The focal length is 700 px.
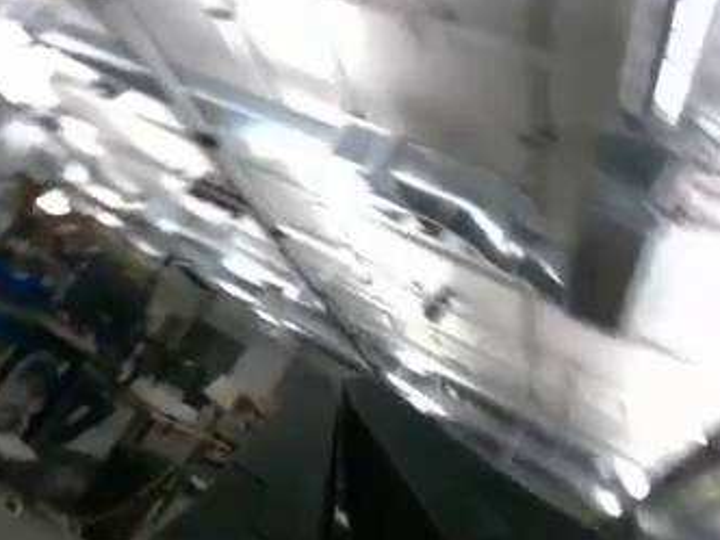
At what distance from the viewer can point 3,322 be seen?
4.177m

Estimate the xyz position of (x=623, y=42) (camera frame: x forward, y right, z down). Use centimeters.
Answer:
(222.0, 77.9, -68.3)

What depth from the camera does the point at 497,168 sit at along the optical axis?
2.959 metres

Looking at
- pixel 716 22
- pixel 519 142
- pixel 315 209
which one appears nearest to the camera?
pixel 716 22

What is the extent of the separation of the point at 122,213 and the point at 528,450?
2996 millimetres

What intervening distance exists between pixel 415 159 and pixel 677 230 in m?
1.079

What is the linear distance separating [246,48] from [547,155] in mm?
1351

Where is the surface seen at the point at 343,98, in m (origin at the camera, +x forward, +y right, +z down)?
(3.054, -0.081, -0.737)

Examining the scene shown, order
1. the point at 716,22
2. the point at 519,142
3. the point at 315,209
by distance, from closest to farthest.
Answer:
the point at 716,22, the point at 519,142, the point at 315,209

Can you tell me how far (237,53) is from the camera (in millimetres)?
3160

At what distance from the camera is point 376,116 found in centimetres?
304.6

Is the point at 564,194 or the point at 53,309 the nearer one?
the point at 564,194

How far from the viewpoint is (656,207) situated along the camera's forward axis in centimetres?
272.3

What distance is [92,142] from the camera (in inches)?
167.60

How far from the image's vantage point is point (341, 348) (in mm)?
4668

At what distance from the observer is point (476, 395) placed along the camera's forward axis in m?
4.418

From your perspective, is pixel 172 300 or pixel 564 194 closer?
pixel 564 194

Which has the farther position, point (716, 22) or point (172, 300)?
point (172, 300)

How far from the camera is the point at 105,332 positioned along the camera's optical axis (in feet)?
14.013

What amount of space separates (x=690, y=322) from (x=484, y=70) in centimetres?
147.4

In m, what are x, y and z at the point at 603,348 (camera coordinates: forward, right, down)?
(3.627, 1.188, 0.388)

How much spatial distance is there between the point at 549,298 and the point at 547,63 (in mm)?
1386

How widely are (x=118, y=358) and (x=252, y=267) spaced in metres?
1.081
